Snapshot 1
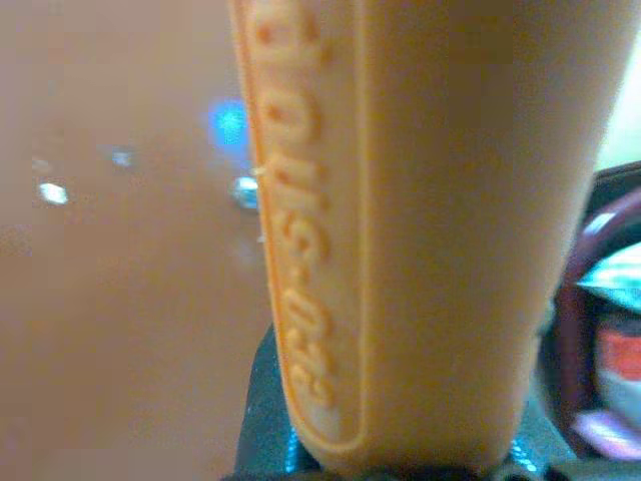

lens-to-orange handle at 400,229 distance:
0.049 m
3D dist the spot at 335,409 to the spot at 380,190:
0.037 m
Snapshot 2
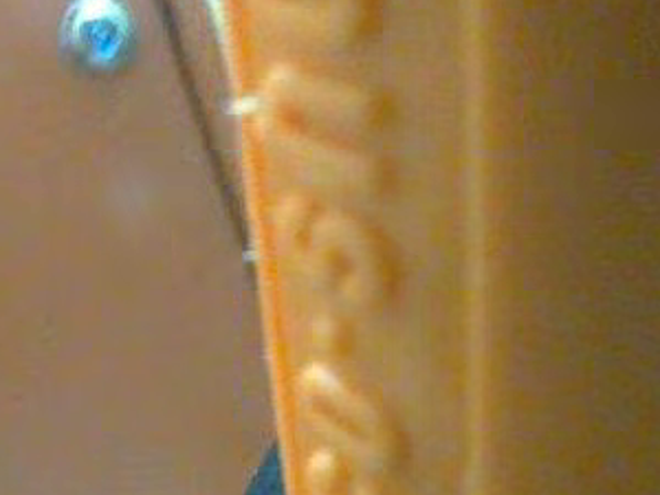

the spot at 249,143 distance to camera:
0.061 m
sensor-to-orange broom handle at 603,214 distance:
0.049 m
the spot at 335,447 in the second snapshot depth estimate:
0.064 m
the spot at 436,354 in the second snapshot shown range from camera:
0.056 m
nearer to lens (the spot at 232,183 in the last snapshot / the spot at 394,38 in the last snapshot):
The spot at 394,38 in the last snapshot
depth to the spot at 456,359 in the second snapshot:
0.055 m
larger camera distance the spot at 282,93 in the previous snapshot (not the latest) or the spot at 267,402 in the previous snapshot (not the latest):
The spot at 267,402 in the previous snapshot (not the latest)
